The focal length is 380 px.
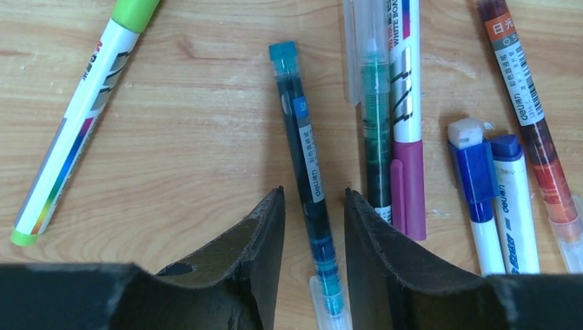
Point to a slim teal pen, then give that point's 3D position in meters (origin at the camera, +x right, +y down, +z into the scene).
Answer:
[303, 161], at (0.005, -0.001, 0.136)

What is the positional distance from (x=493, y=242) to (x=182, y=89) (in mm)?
134

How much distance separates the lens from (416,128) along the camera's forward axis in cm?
13.2

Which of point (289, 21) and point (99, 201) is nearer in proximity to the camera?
point (289, 21)

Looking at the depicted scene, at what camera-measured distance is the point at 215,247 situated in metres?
0.091

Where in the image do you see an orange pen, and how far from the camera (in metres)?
[520, 81], 0.123 metres

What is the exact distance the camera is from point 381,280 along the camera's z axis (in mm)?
69

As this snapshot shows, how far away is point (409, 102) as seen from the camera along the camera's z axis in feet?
0.421

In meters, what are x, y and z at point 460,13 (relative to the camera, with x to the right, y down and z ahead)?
(0.060, -0.053, 0.126)

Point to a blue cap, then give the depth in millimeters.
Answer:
(472, 172), 132 millimeters

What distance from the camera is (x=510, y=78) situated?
0.124m

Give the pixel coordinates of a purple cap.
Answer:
[409,189]

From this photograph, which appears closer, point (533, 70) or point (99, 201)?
point (533, 70)

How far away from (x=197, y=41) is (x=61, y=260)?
11.4 centimetres

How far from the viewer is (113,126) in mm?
148

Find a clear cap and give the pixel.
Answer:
(334, 326)

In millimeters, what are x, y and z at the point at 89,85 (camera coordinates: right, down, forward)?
(-70, -28, 134)

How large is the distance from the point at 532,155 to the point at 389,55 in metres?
0.067

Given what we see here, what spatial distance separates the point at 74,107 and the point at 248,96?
0.061m

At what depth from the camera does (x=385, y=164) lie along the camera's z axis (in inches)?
5.40

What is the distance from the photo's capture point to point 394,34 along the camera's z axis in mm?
122
